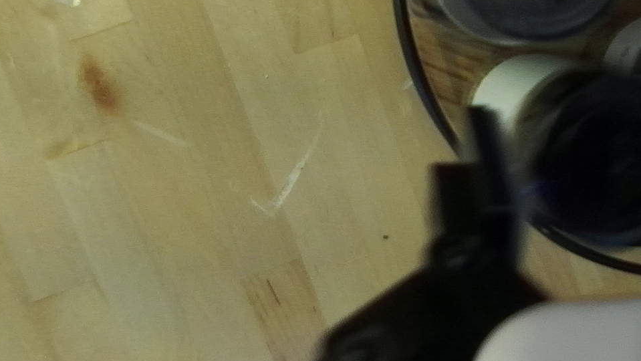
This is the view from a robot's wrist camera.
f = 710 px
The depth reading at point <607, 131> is 17.9 cm.
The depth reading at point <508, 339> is 7.6 cm.
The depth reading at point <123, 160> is 30.5 cm.
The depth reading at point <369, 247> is 31.2 cm.
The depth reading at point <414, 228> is 31.1 cm.
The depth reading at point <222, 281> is 31.6 cm.
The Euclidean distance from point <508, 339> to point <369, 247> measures 23.6 cm.
